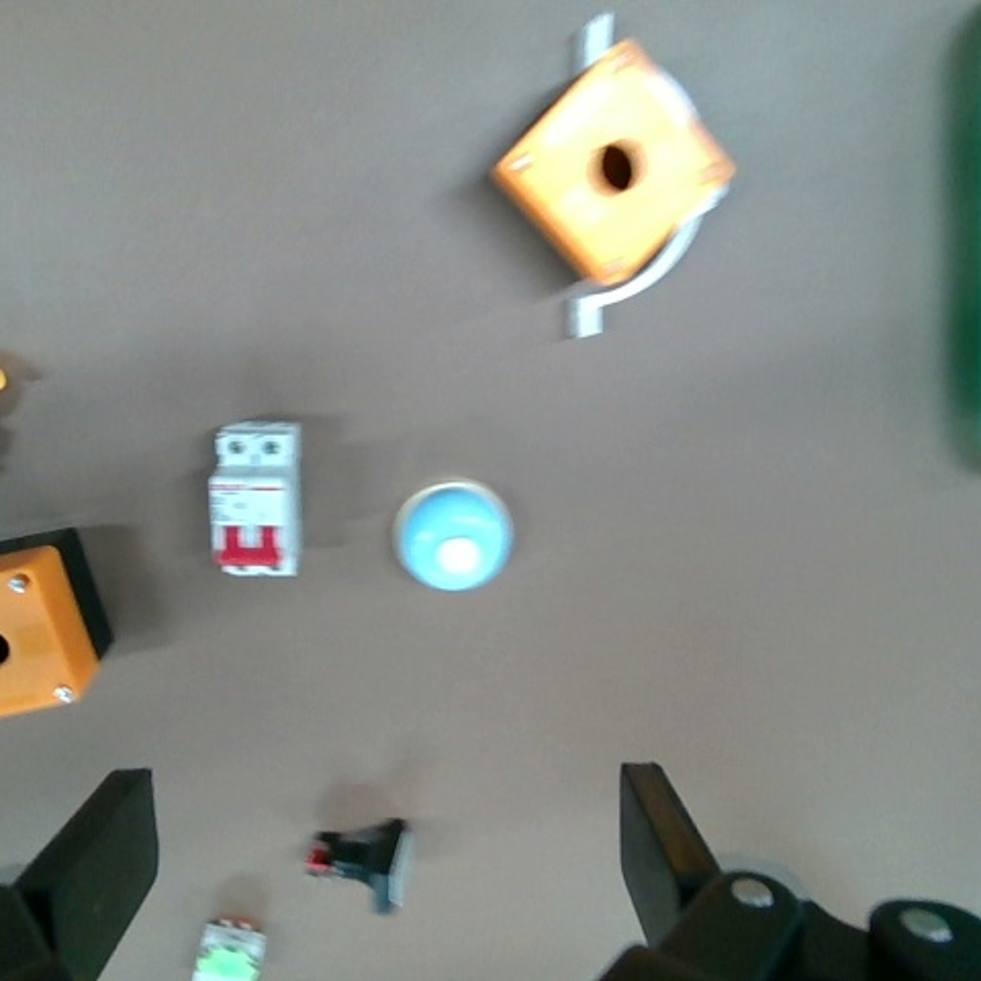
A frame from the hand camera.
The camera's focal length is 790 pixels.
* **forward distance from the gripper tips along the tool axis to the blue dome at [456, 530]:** 10.6 in
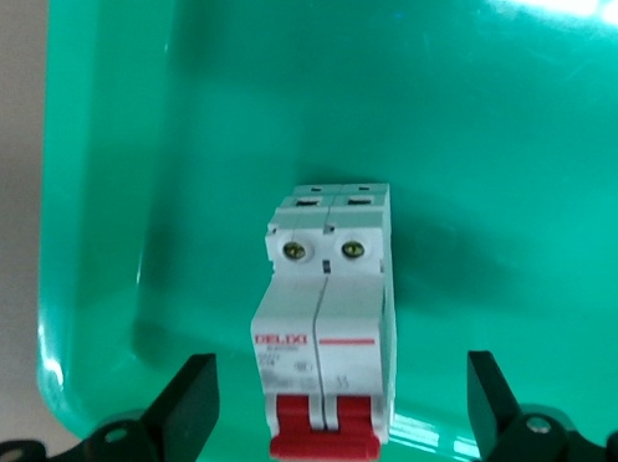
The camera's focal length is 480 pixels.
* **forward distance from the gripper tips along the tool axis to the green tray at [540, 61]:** 0.3 in
